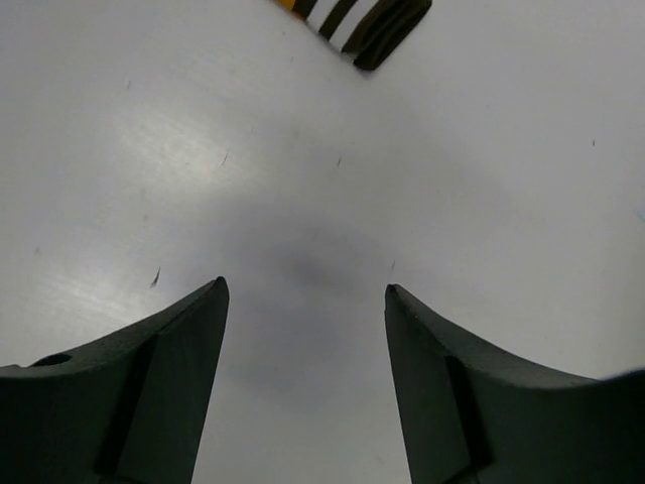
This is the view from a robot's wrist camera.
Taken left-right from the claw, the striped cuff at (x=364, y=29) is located 3.2 centimetres right.
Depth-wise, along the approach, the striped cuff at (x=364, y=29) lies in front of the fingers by 19.1 centimetres.
